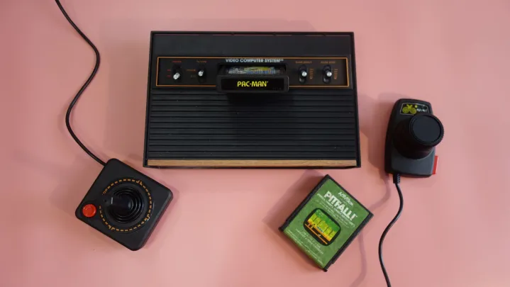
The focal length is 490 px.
[INFO] width across the large black knob: 5.0 cm
[INFO] the black plastic housing at pixel [252, 112] size along longest axis: 26.7 cm
[INFO] the large black knob depth: 60.4 cm
[INFO] distance camera to the black plastic housing at pixel [252, 112]: 62.6 cm
